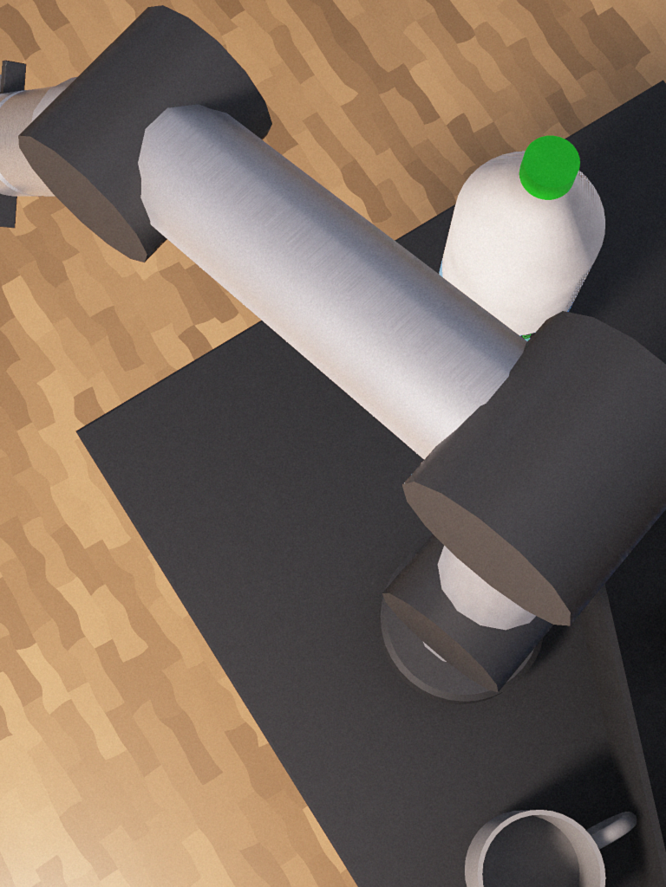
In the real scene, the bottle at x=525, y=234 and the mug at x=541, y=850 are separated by 42.7 cm, point to point.
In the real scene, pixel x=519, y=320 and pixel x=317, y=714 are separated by 31.3 cm, point to point.
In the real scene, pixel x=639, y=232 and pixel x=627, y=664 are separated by 32.5 cm, point to point.
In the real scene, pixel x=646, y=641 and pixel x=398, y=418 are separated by 48.2 cm, point to point.
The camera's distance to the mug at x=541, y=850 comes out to 97.6 cm.
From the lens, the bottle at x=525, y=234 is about 80.2 cm away.
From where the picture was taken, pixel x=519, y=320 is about 87.9 cm away.
